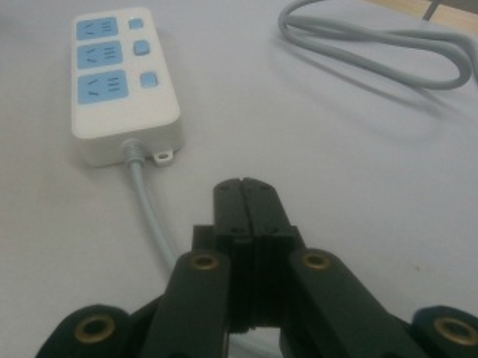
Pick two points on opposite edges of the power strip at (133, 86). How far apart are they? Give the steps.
Physical size ≈ 7.1 cm
Edge pixels: (72, 88), (172, 85)
Size in the image = √((172 − 72)² + (88 − 85)²) = 100 px
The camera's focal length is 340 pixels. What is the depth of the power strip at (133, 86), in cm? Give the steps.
Depth = focal length × physical size ÷ size in the image = 340 × 7.1 ÷ 100 = 24.1 cm
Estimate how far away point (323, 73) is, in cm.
29.5
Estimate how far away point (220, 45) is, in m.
0.323
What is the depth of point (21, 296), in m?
0.180
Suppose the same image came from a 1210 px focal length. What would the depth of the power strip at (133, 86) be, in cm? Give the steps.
Depth = focal length × physical size ÷ size in the image = 1210 × 7.1 ÷ 100 = 85.9 cm
